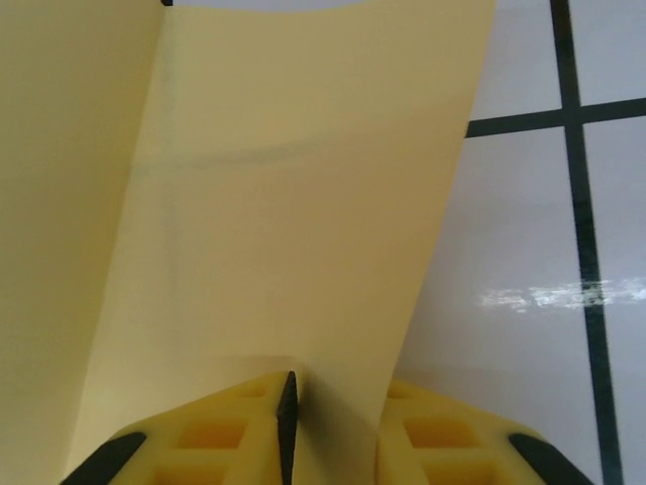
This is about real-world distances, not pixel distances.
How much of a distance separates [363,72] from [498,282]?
5.9 cm

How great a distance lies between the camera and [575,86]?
8.8 cm

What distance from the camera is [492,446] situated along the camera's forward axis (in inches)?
2.40

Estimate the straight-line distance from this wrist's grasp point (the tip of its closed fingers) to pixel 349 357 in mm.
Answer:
9

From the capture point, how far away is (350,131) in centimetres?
9.8

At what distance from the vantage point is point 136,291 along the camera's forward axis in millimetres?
112

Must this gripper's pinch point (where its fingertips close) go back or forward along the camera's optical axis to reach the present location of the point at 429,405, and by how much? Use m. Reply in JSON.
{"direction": "back", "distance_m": 0.020}

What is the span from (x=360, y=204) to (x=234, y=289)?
0.039m

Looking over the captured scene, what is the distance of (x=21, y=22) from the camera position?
0.285 feet

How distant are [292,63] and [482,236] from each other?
0.210 ft

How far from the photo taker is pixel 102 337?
11.5 centimetres

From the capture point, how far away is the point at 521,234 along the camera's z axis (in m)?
0.089

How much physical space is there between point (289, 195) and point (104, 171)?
5.2cm

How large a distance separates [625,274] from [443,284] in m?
0.038

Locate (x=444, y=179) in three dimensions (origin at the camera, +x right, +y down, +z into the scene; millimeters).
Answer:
(29, -15, 93)

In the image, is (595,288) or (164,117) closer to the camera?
(595,288)

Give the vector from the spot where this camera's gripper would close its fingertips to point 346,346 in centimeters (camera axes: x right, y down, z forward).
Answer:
(0.5, -1.0, 0.3)

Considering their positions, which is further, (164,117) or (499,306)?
(164,117)

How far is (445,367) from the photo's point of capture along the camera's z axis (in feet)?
0.300

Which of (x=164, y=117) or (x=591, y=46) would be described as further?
(x=164, y=117)

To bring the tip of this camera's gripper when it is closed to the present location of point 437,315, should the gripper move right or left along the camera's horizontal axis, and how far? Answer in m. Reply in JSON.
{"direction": "right", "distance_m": 0.026}

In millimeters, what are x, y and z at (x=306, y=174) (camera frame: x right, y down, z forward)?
(-4, -18, 100)

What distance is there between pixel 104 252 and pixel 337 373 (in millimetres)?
74

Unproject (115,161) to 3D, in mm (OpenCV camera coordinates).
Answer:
(-57, -23, 110)

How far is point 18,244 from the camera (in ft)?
0.316
